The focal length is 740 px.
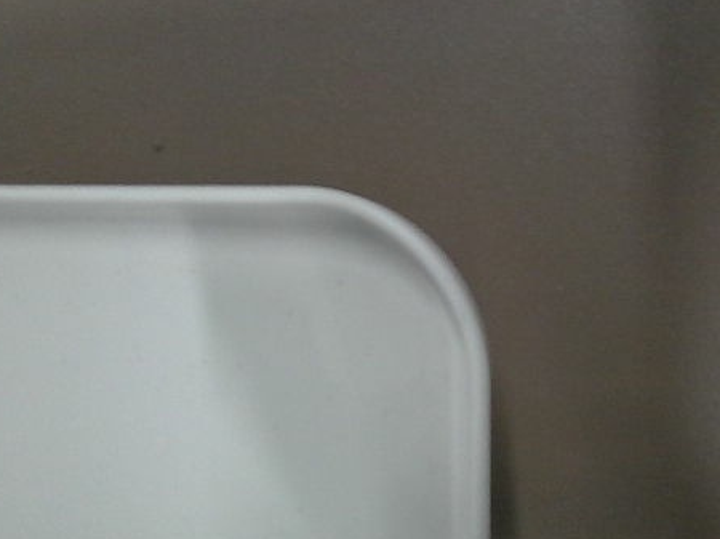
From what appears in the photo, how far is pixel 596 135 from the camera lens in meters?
0.215

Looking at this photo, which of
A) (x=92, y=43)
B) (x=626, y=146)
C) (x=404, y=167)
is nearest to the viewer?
(x=626, y=146)

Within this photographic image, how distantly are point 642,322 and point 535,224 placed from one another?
0.145 feet

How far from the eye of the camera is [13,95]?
0.905ft

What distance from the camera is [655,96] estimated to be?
0.682ft

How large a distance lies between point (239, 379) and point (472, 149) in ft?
0.323

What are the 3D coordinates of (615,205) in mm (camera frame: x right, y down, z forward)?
(76, -19, 217)

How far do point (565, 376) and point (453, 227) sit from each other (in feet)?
0.195

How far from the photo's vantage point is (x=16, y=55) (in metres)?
0.272

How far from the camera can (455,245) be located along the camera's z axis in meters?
0.234

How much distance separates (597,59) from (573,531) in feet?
0.493

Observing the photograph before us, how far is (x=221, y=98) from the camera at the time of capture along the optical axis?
251 millimetres

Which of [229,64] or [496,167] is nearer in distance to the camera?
[496,167]

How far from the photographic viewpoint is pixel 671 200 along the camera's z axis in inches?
8.32

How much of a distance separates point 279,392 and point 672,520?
0.437ft

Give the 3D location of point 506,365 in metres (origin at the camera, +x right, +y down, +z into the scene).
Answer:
(0.047, 0.031, 0.236)

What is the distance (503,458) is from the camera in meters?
0.242

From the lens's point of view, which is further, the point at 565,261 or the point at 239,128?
the point at 239,128

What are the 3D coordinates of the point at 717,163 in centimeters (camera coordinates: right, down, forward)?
(10.2, -3.0, 20.6)

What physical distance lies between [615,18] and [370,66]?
74mm

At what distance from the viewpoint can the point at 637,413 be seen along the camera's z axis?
0.225 metres

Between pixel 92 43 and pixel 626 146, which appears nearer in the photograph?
pixel 626 146

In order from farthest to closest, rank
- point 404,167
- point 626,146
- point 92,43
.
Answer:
point 92,43 → point 404,167 → point 626,146
